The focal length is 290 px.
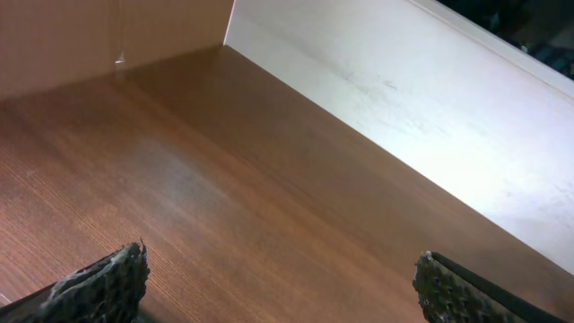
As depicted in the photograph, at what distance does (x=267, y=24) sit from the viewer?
0.862m

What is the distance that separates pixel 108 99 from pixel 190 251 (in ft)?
1.156

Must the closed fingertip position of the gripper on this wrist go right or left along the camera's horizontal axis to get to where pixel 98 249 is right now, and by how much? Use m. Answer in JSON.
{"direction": "left", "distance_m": 0.241}

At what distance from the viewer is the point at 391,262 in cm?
57.4

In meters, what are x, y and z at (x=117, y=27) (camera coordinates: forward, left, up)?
(0.569, 0.336, 0.266)

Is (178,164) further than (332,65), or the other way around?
(332,65)

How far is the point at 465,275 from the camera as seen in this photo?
0.077 metres

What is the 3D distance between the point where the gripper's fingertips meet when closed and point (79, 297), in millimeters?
55

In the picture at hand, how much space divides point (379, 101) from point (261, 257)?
58.6cm

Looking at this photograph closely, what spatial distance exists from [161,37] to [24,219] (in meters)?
0.496

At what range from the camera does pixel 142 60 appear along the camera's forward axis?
2.206ft

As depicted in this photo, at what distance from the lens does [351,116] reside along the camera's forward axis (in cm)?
89.2

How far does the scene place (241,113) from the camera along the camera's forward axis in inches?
27.96

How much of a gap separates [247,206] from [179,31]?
0.503m

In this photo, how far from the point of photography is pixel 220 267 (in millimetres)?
420

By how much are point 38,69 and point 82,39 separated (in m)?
0.090

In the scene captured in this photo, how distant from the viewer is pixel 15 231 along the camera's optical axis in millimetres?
344

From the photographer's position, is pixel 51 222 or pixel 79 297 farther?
pixel 51 222

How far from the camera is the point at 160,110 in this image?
59.5cm

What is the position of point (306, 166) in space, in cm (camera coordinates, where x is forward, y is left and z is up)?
(67.3, -4.3, -0.9)

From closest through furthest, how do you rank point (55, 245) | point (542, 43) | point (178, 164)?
point (55, 245)
point (178, 164)
point (542, 43)

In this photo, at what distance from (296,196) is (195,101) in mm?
318

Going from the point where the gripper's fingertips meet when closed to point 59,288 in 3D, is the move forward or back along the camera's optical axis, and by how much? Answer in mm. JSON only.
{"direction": "back", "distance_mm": 31}

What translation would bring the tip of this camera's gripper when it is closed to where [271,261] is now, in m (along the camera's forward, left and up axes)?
(0.367, 0.025, -0.124)

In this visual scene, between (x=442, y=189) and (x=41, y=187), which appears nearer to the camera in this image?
(x=41, y=187)

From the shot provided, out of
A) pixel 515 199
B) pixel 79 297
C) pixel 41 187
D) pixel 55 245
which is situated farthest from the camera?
pixel 515 199

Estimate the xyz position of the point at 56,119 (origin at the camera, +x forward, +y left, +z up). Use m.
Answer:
(0.474, 0.380, 0.070)
